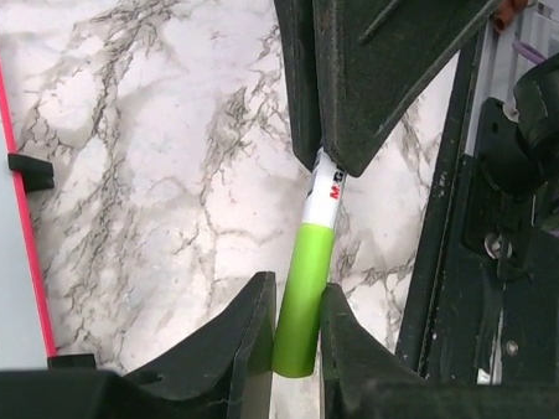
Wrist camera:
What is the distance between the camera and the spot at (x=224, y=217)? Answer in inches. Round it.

16 in

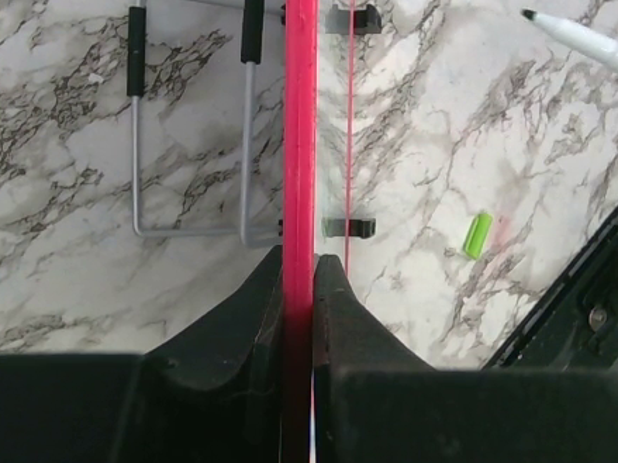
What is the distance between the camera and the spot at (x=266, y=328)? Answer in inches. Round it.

4 in

